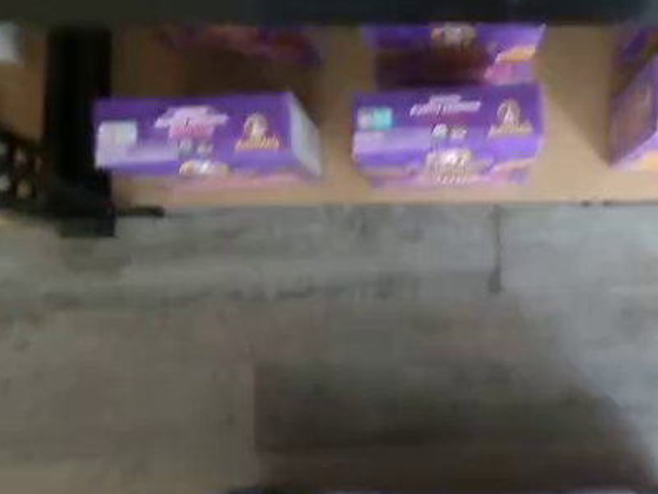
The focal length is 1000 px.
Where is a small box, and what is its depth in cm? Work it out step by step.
Pixel: (467, 135)
Opposite edges: (352, 142), (543, 132)
Apparent size = √((543 - 352)² + (142 - 132)²) = 191 px
Physical size ≈ 13.8 cm
Distance = focal length · physical size / apparent size = 1000 · 13.8 / 191 = 72.3 cm
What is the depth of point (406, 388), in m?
0.985
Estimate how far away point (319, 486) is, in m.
0.976
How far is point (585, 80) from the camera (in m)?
0.936
